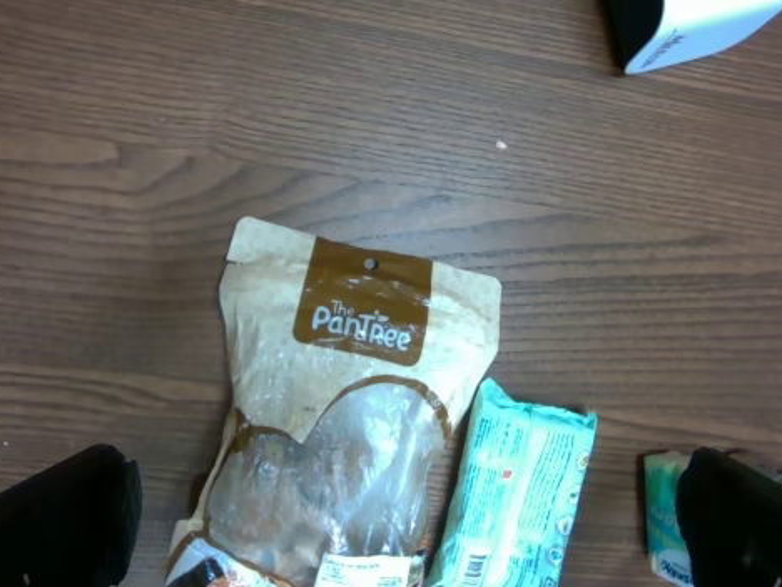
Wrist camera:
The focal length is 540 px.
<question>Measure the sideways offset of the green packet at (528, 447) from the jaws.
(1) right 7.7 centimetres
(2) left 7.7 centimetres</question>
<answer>(1)</answer>
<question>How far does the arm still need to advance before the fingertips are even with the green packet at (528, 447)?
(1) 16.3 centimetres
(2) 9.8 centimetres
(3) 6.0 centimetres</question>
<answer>(1)</answer>
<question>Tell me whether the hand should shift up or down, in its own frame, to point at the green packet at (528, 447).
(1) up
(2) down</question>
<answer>(2)</answer>
